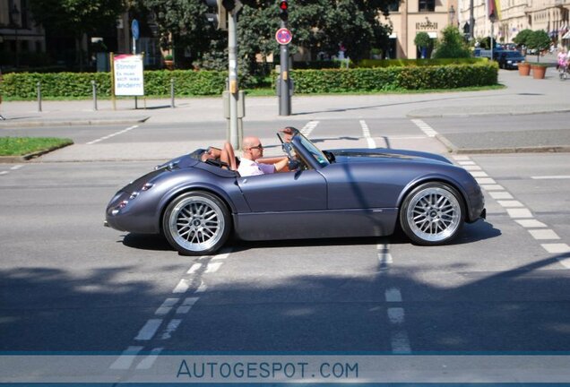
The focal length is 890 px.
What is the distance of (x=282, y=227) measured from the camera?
30.0 feet

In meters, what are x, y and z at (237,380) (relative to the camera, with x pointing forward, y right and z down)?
(5.48, -0.29, 1.15)

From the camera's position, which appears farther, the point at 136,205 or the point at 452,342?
the point at 136,205

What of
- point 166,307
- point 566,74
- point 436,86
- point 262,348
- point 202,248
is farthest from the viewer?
point 566,74

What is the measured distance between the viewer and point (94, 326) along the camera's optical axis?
6766mm

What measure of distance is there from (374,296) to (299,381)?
2096 mm

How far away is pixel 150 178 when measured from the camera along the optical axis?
31.1 feet

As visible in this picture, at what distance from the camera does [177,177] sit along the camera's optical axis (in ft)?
30.0

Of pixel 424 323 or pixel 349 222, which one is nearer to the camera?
pixel 424 323

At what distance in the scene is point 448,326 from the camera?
6492 millimetres

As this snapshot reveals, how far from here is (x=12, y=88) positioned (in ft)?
128

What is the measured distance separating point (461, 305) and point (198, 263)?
2.86 meters

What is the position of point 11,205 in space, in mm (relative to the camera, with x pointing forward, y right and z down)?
(12680, -3887, 172)

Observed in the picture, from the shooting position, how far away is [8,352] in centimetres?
619

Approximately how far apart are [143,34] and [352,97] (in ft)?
112

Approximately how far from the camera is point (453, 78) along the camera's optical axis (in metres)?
39.2

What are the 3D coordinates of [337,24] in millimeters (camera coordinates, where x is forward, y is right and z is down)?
(41250, 2422, -7803)

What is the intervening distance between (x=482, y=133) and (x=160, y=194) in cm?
1250

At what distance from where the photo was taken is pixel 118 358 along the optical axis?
19.6ft

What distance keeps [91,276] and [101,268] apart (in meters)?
0.35

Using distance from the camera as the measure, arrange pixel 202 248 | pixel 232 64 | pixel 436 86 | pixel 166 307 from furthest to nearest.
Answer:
pixel 436 86, pixel 232 64, pixel 202 248, pixel 166 307

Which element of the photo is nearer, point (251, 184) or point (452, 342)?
point (452, 342)

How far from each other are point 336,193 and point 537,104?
22.8 m
